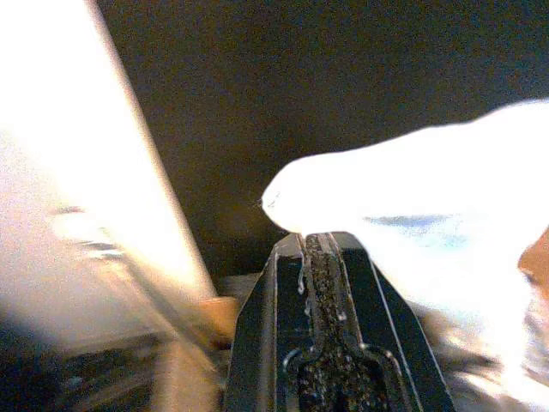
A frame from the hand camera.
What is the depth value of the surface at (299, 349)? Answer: 6.1 cm
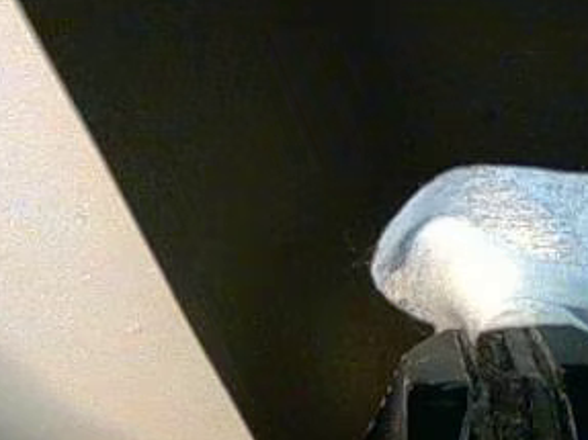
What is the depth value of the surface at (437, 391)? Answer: 7.8 cm
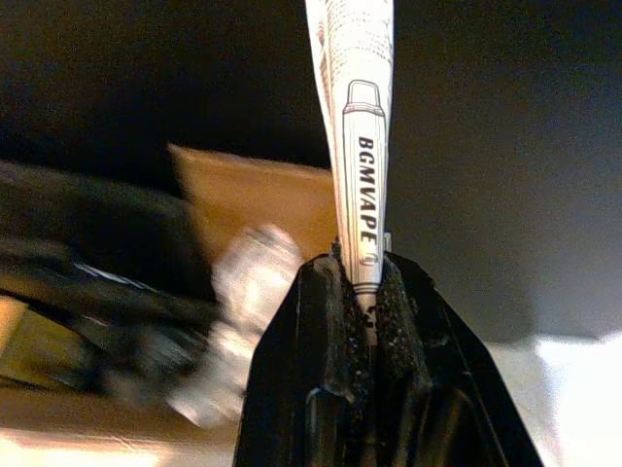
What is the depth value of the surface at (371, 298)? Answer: 7.9 cm
